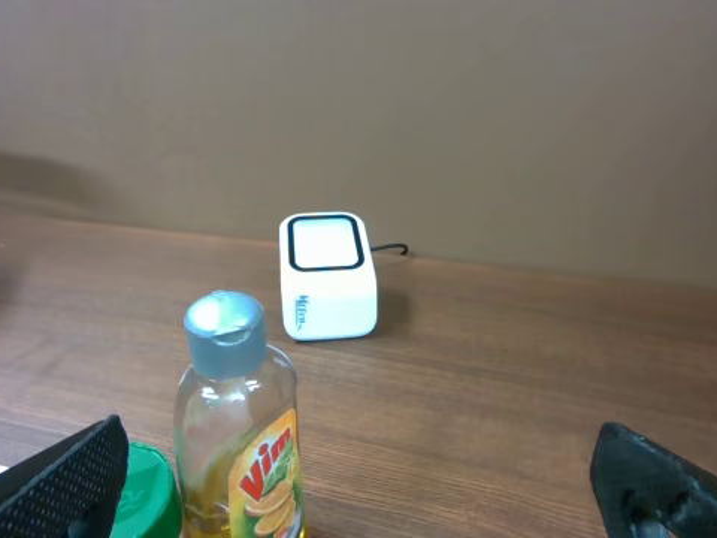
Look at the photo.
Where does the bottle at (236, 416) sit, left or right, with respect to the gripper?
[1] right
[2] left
[2]
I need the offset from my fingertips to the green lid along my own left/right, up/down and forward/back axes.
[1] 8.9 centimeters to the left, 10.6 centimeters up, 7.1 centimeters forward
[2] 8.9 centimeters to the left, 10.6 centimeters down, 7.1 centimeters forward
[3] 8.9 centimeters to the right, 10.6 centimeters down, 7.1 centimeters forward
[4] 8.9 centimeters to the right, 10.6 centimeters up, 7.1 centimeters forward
[2]
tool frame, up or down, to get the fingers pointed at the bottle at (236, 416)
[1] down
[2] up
[1]
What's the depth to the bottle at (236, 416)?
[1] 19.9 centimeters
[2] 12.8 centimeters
[1]
